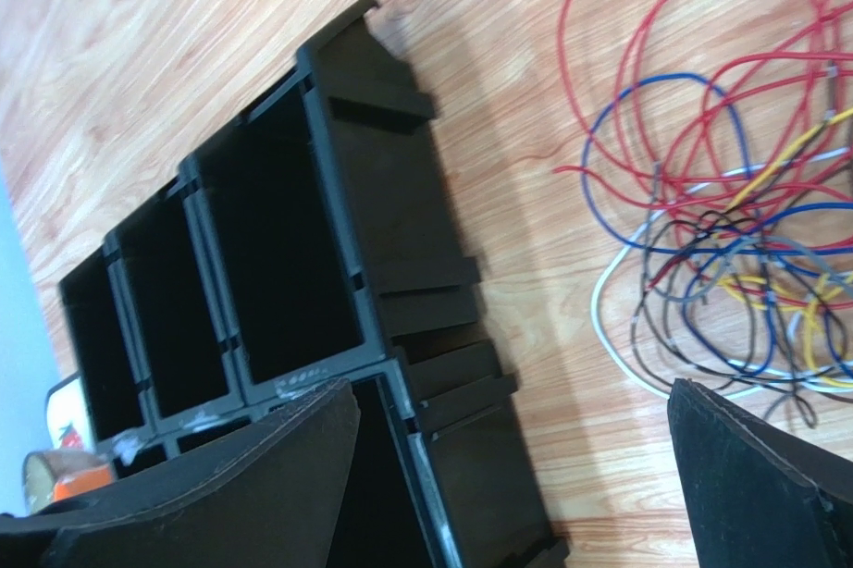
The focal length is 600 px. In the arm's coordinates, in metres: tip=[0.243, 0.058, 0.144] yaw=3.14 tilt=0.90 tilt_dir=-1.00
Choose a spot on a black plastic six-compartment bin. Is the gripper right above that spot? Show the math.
Black plastic six-compartment bin: at (284, 267)
Going straight down, the gripper lands at: (688, 317)
Offset right in the image ≈ -0.228 m
Offset up in the image ≈ 0.017 m
Image right, in the arm's axes = (cos(yaw), sin(yaw)) = (cos(3.14), sin(3.14)) = (-1.000, 0.002)
Image up, in the arm's axes = (-sin(yaw), cos(yaw)) = (-0.002, -1.000)
Move = offset right * image right + offset up * image up = -0.228 * (-1.000, 0.002) + 0.017 * (-0.002, -1.000) = (0.228, -0.017) m
Target = tip + move = (0.243, 0.058) + (0.228, -0.017) = (0.471, 0.041) m
Length of the move = sqrt(0.228^2 + (-0.017)^2) = 0.229 m
Lined up (within 0.02 m)? 0.229 >= 0.02, so no
